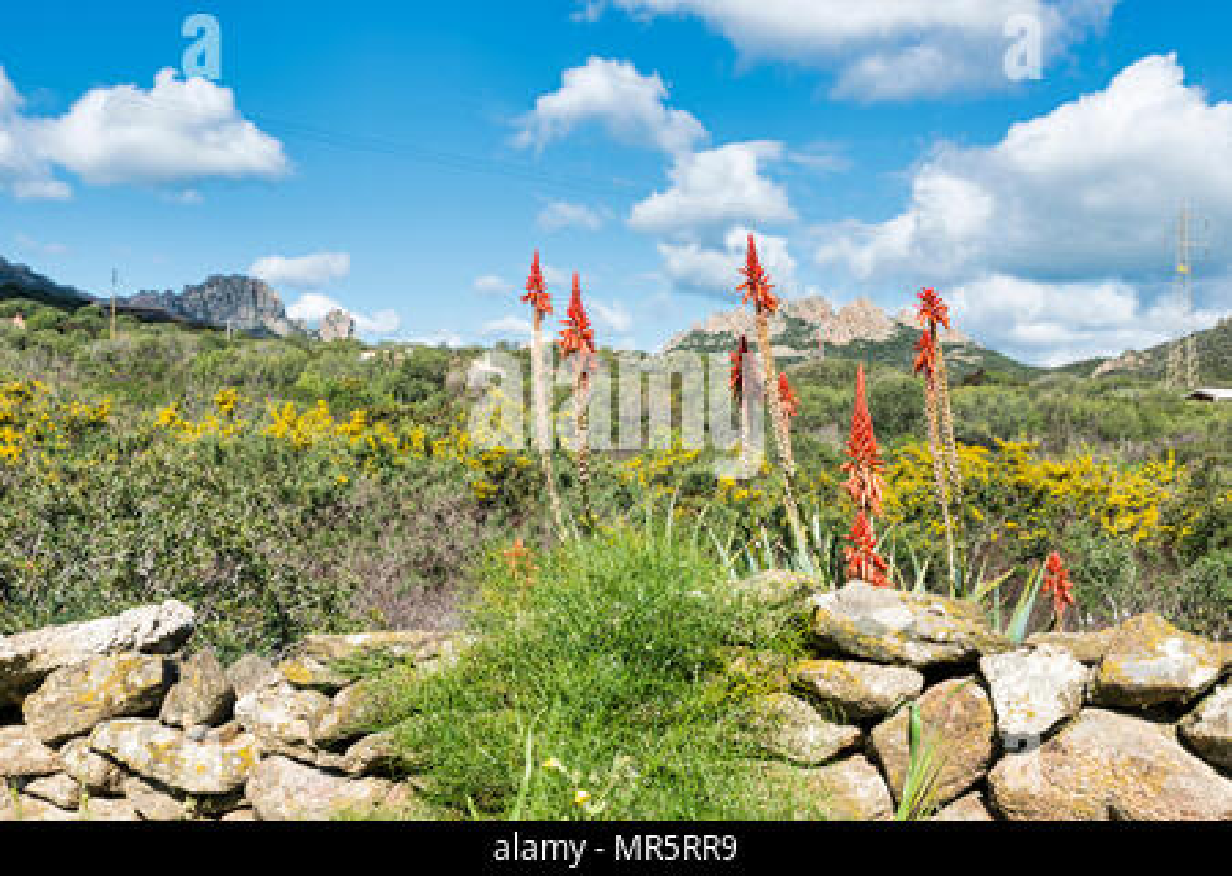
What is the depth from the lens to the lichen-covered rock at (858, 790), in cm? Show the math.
Edges: (814, 786), (887, 786)
Real size parallel to the image plane ≈ 26.1 cm
Apparent size = 887 - 814 = 73 px
Focal length ≈ 780 px
Depth = focal length * real size / apparent size = 780 * 26.1 / 73 = 278.9 cm
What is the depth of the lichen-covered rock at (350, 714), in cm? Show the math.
Edges: (313, 733), (379, 703)
Real size parallel to the image plane ≈ 30.3 cm
Apparent size = sqrt((379 - 313)^2 + (733 - 703)^2) = 72 px
Depth = focal length * real size / apparent size = 780 * 30.3 / 72 = 328.2 cm
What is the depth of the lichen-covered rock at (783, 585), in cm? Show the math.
Edges: (736, 587), (819, 587)
Real size parallel to the image plane ≈ 35.7 cm
Apparent size = 819 - 736 = 83 px
Depth = focal length * real size / apparent size = 780 * 35.7 / 83 = 335.5 cm
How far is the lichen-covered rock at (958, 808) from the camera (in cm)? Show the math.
Edges: (929, 819), (994, 819)
Real size parallel to the image plane ≈ 23.2 cm
Apparent size = 994 - 929 = 65 px
Depth = focal length * real size / apparent size = 780 * 23.2 / 65 = 278.4 cm
